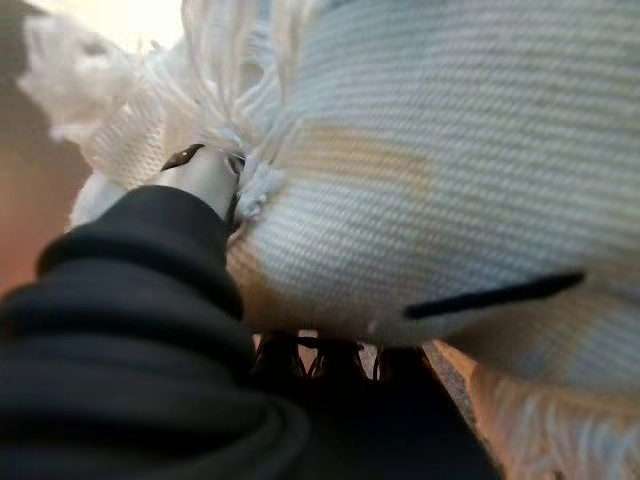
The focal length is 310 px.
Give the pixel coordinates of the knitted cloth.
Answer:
(450,150)

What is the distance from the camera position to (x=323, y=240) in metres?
0.090
